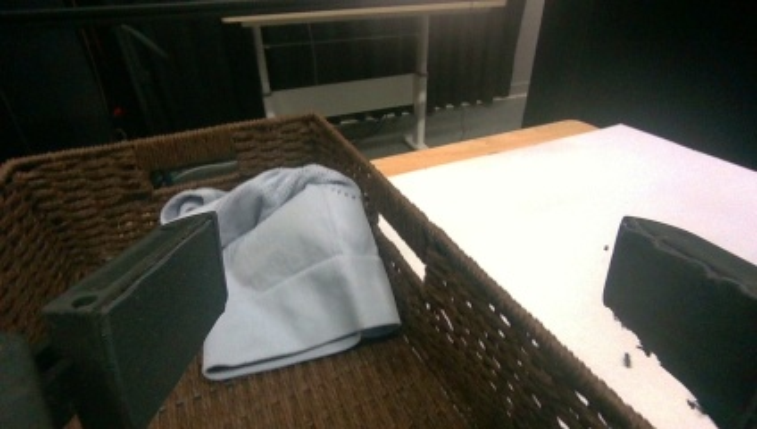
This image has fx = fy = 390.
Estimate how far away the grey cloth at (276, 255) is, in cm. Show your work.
Real span: about 14.8 cm
Endpoints: (255, 179), (305, 358)
Apparent span = sqrt((305 - 255)^2 + (358 - 179)^2) = 186 px
Distance from the camera = focal length * real span / apparent span = 390 * 14.8 / 186 = 31.0 cm
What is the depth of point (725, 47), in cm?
88.1
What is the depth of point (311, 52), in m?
1.801
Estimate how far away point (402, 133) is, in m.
2.300
